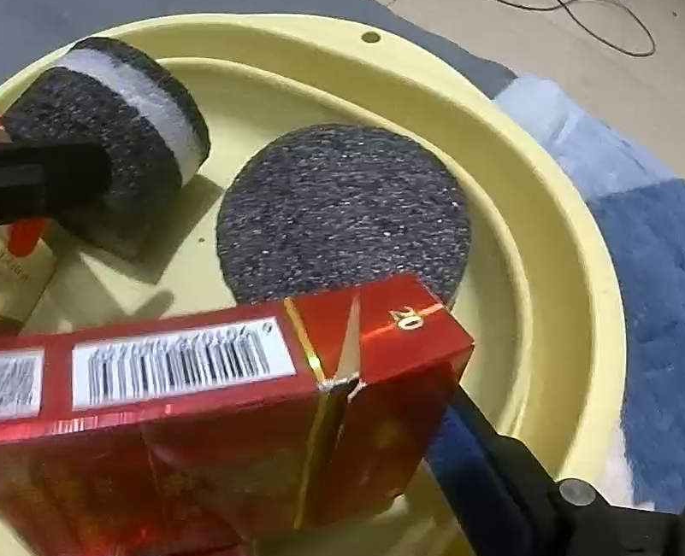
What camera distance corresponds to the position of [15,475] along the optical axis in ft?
0.244

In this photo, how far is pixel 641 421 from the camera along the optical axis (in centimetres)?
17.0

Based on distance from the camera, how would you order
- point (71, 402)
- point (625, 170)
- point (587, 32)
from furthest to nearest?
point (587, 32) > point (625, 170) > point (71, 402)

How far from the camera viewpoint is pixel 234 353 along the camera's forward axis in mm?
89

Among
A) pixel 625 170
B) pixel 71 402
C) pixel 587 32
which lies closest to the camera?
pixel 71 402

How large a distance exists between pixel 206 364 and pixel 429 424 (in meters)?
0.048

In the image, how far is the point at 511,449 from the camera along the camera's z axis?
3.64 inches

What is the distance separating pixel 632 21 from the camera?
107.5 cm

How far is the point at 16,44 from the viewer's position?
25.4 centimetres

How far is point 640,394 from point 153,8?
0.315 m

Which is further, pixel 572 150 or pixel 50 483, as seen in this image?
pixel 572 150

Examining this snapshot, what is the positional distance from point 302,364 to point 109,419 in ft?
0.108

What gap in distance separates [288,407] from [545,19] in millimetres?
1197

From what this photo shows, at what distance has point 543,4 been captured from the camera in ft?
3.445

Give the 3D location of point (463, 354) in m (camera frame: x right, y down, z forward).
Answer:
(0.023, 0.014, 0.096)

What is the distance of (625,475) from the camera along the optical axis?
162 mm

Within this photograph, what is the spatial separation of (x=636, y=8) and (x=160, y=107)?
1.421m

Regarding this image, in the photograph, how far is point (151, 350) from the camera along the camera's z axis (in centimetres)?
8.7

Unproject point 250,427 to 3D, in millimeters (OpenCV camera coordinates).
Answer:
(-14, 25, 86)

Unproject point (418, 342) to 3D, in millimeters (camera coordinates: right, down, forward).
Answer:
(14, 12, 96)

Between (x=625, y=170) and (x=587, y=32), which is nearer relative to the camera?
(x=625, y=170)

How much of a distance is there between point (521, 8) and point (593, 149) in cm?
100.6
